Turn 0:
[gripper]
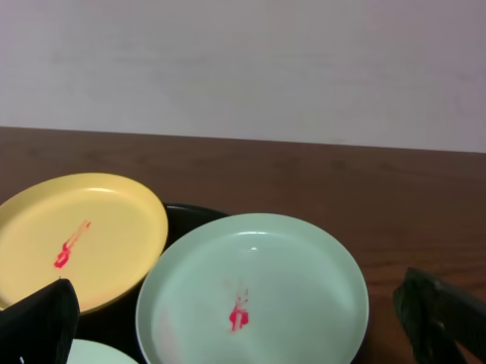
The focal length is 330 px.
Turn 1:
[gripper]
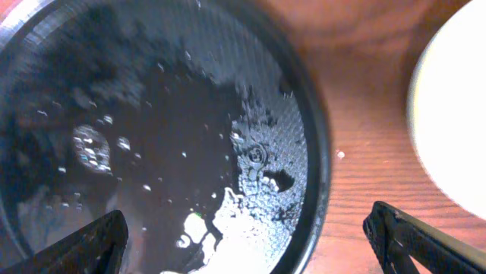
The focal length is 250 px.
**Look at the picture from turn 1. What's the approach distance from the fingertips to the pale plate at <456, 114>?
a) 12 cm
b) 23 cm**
a)

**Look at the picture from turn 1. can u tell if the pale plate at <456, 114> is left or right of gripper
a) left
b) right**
b)

